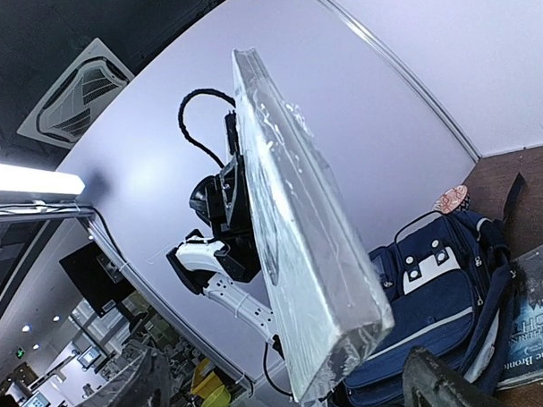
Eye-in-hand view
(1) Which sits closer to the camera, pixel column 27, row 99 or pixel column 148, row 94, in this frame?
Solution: Pixel column 148, row 94
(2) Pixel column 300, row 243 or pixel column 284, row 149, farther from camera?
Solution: Pixel column 284, row 149
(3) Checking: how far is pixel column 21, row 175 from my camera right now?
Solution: 48.7 cm
